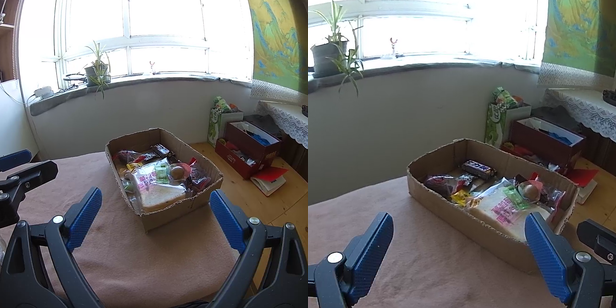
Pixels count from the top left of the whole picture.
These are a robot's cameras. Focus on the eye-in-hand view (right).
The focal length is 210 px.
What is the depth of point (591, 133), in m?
1.032
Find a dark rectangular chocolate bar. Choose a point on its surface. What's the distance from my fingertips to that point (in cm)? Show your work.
Where the fingertips would meet: pixel (459, 213), depth ≈ 13.1 cm
Dark rectangular chocolate bar: pixel (478, 168), depth ≈ 41.2 cm
Forward = object depth - fingertip depth = 41.2 - 13.1 = 28.1 cm
Right of the fingertips ≈ 3.9 cm
Down from the fingertips ≈ -1.5 cm
Total distance = √(forward² + right² + down²) = √(28.1² + 3.9² + (-1.5)²) = 28.4 cm
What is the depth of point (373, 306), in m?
0.191
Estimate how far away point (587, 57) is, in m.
1.239
